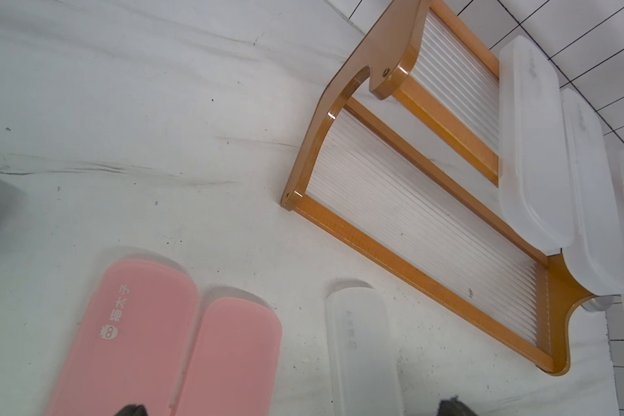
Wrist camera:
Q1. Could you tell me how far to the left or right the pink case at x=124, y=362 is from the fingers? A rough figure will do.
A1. About 12 centimeters to the left, I think.

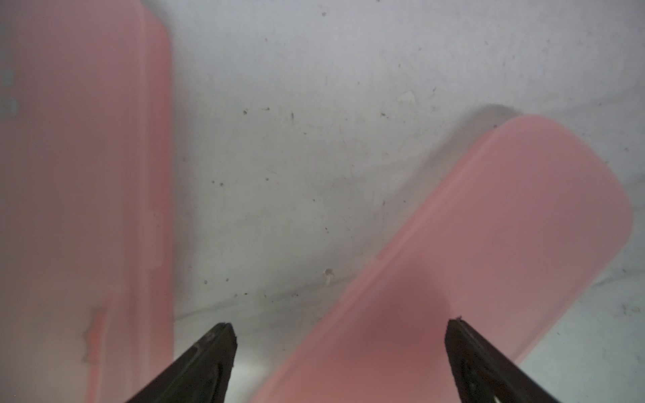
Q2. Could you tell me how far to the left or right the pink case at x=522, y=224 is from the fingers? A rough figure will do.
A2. About 9 centimeters to the right, I think.

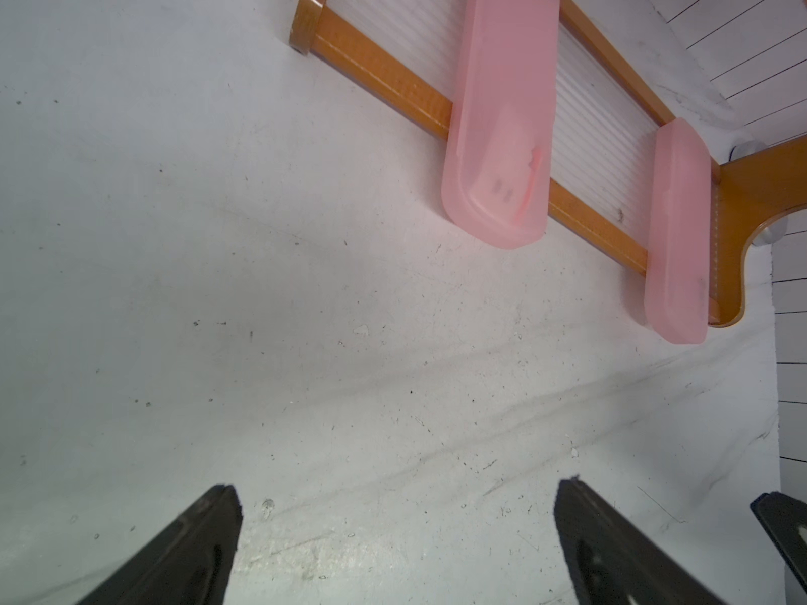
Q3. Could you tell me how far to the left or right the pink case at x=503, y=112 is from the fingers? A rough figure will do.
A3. About 7 centimeters to the right, I think.

